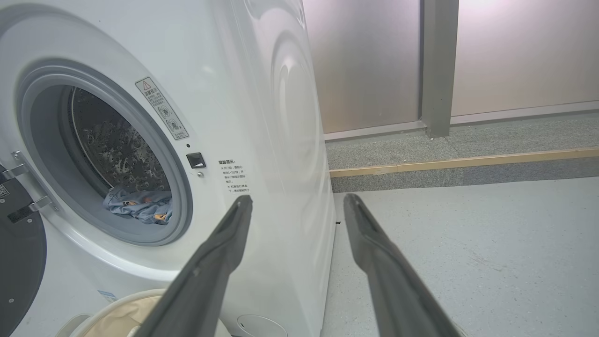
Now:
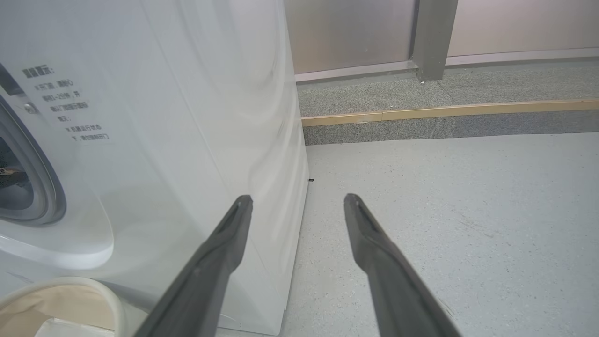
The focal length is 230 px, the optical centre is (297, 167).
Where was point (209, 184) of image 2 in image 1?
[285, 215]
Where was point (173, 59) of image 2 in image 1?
[275, 151]
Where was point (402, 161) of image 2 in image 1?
[418, 206]
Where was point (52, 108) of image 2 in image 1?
[225, 177]
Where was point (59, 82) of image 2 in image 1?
[235, 166]
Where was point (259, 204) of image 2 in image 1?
[306, 234]
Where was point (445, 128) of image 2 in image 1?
[454, 177]
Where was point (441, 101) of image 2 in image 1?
[448, 154]
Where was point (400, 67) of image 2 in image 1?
[411, 126]
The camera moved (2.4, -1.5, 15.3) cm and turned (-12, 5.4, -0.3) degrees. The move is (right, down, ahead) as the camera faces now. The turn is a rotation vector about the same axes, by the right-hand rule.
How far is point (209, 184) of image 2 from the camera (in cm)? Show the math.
Match in image 1: (285, 215)
Lens distortion: small
Corrected for the turn = (285, 215) rotated by (12, -5.4, 0.3) degrees = (263, 166)
Shift in x = 263 - 209 = 54 px
Pixels from centre = 263 - 297 = -34 px
Depth = (focal length · move right - pixels from centre · move ahead) / shift = (230 · 2.4 - (-34) · 15.3) / 54 = (552 - (-520.2)) / 54 = 1072.2 / 54 = 19.9 cm
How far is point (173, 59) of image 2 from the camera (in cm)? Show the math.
Match in image 1: (275, 151)
Lens distortion: small
Corrected for the turn = (275, 151) rotated by (12, -5.4, 0.3) degrees = (252, 100)
Shift in x = 252 - 173 = 79 px
Pixels from centre = 252 - 297 = -45 px
Depth = (focal length · move right - pixels from centre · move ahead) / shift = (230 · 2.4 - (-45) · 15.3) / 79 = (552 - (-688.5)) / 79 = 1240.5 / 79 = 15.7 cm
